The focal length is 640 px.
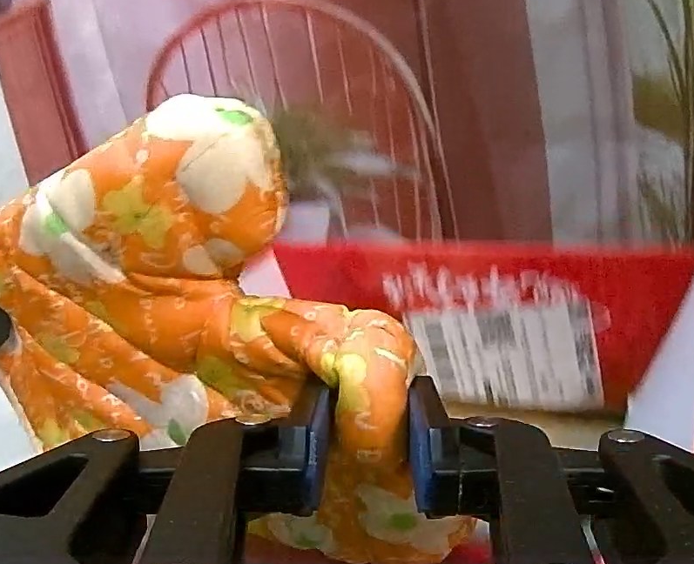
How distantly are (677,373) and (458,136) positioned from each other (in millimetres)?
422

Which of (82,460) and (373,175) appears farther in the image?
(373,175)

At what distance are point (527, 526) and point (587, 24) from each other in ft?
1.95

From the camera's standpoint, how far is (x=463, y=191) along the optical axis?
69.6 centimetres

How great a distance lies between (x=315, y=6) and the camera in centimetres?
67.0

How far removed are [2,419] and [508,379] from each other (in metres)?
0.48

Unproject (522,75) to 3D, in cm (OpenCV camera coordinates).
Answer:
(17.4, -20.4, 60.8)

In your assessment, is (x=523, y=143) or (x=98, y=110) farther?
(x=98, y=110)

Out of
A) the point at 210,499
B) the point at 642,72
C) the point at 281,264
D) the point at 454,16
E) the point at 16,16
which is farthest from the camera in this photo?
the point at 16,16

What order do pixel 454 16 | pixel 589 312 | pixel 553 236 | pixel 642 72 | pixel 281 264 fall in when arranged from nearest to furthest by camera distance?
pixel 589 312
pixel 281 264
pixel 642 72
pixel 454 16
pixel 553 236

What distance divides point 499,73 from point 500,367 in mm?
327

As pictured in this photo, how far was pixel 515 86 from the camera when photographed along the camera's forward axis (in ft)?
2.02

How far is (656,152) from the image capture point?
580mm

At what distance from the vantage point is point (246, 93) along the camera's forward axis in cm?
76.4

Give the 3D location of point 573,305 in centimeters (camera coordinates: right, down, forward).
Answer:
(14.1, 1.6, 39.0)

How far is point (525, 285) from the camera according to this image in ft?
1.32

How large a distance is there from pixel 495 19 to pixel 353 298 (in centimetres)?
32.7

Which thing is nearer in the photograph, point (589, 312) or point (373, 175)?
point (589, 312)

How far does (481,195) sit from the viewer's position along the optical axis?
0.69 metres

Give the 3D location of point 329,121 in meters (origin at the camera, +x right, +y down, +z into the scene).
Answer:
(-0.020, -0.183, 0.731)

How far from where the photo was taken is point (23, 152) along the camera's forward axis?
1.02 metres

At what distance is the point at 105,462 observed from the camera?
8.2 centimetres

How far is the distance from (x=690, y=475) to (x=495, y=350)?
359 millimetres
